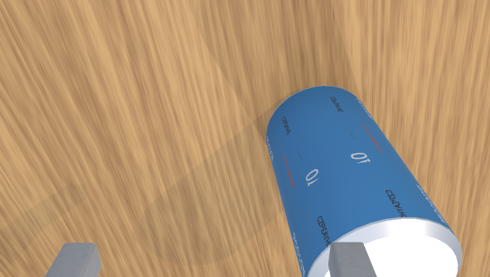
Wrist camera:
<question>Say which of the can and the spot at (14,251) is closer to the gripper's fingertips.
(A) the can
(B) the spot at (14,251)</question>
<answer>A</answer>
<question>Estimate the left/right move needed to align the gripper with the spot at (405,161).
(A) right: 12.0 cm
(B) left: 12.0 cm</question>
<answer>A</answer>
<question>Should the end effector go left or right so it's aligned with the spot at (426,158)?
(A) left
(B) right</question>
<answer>B</answer>
